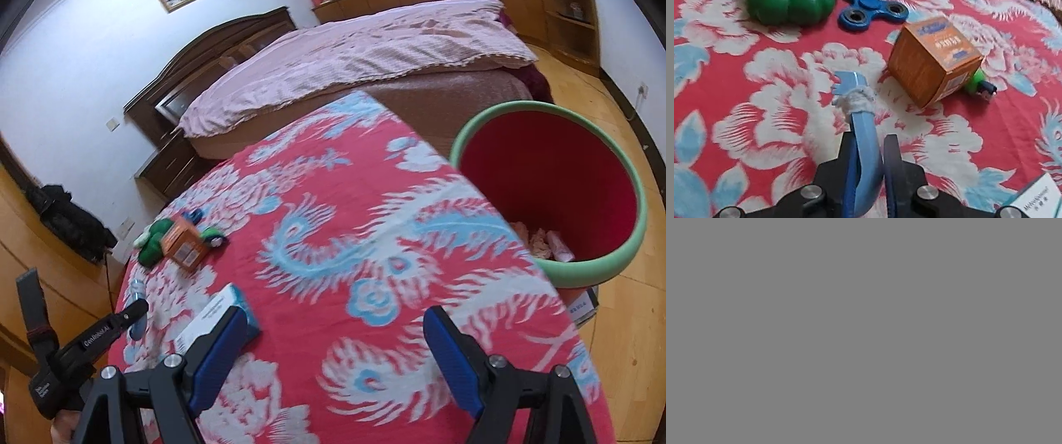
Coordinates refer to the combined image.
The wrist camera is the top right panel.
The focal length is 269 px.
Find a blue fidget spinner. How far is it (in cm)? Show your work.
Position in the image: (872, 9)
Edge pixels: (848, 6), (907, 17)
Apparent span = √((907 - 848)² + (17 - 6)²) = 60 px
Real span ≈ 5.8 cm
Distance = focal length × real span / apparent span = 269 × 5.8 / 60 = 26.0 cm
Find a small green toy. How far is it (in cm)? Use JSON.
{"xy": [979, 85], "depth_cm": 20.1}
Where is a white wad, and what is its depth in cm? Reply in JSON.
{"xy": [856, 101], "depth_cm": 12.4}
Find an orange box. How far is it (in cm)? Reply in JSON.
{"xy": [933, 59], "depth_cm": 16.9}
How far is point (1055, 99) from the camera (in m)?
0.25
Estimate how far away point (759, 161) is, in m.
0.14
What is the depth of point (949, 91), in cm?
19.2
